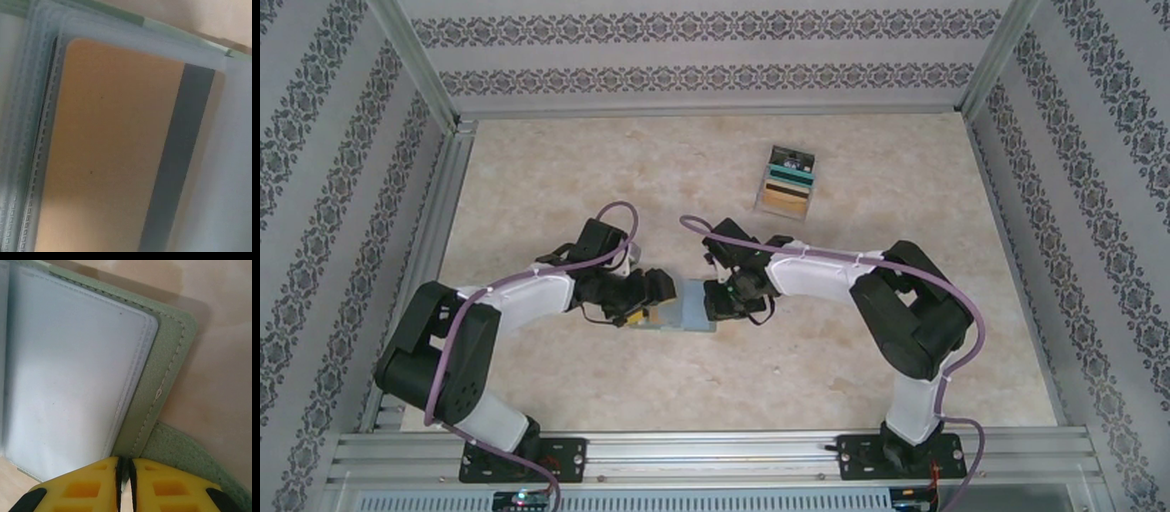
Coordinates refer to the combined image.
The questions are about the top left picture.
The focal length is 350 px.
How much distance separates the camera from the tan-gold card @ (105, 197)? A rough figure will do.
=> 4 inches
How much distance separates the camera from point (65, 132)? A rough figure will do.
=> 3 inches
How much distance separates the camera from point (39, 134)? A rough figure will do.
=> 3 inches
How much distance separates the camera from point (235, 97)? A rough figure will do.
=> 4 inches
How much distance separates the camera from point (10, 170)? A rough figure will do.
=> 3 inches
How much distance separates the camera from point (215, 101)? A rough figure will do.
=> 5 inches
